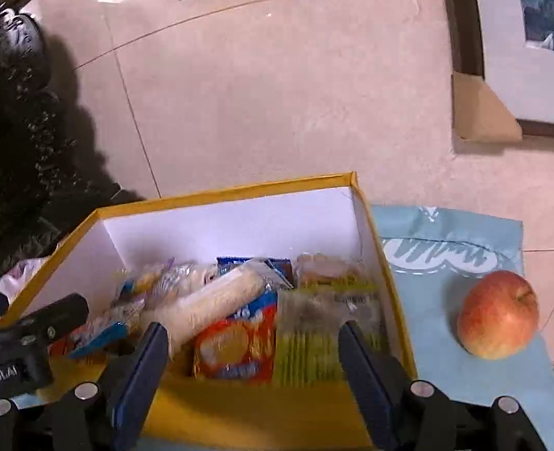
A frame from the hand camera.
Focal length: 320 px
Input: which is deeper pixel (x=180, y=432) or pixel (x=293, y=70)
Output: pixel (x=293, y=70)
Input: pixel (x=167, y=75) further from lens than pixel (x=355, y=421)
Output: yes
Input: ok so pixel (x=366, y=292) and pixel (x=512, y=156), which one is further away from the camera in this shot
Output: pixel (x=512, y=156)
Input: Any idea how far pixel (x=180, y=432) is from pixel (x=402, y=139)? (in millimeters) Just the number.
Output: 416
